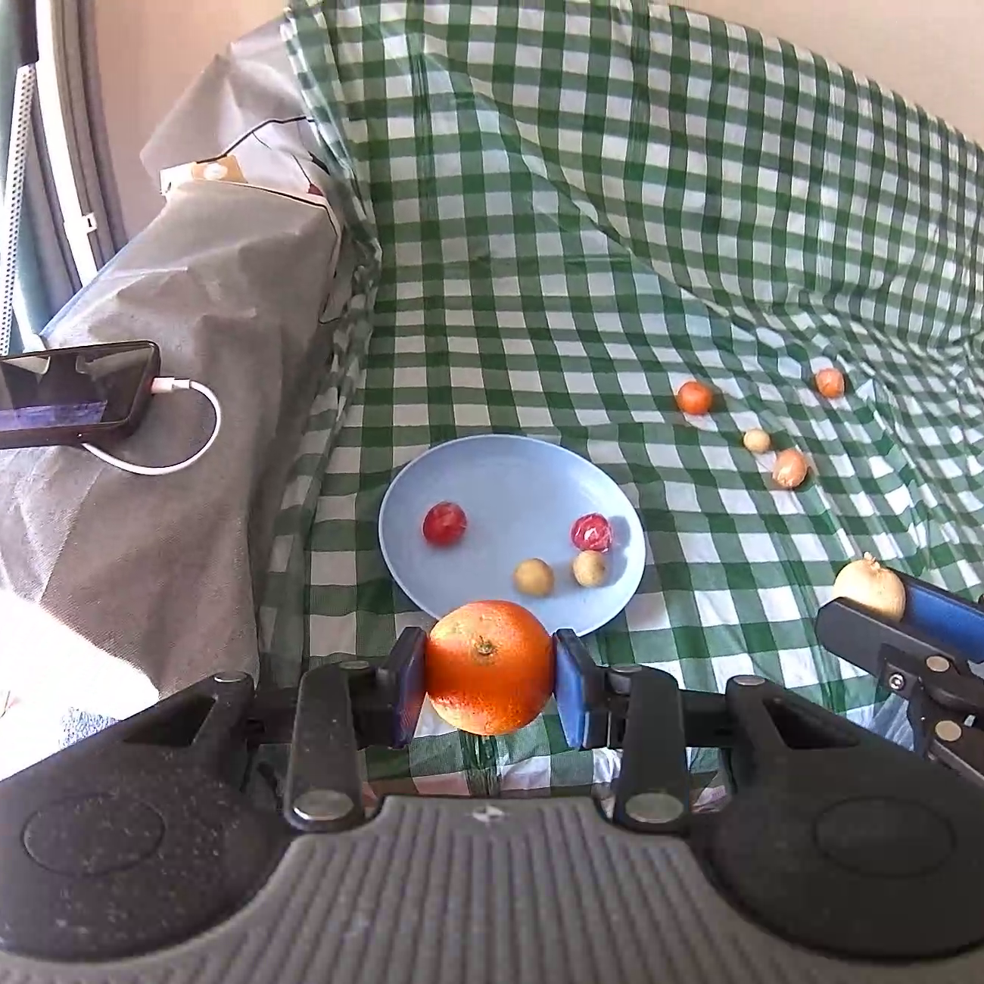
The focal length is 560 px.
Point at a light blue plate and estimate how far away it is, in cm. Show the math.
Position in the image: (518, 490)
Endpoints: (379, 515), (645, 547)
Span in the image = √((645 − 379)² + (547 − 515)²) = 268 px
True span ≈ 19.8 cm
Distance = focal length × true span ÷ span in the image = 560 × 19.8 ÷ 268 = 41.4 cm
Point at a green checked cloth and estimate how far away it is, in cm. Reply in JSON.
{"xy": [594, 207], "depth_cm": 62.8}
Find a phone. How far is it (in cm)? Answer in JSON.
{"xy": [85, 394], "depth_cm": 24.8}
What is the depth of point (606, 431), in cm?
52.4
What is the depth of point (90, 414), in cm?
24.1
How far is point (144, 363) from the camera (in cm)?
27.2
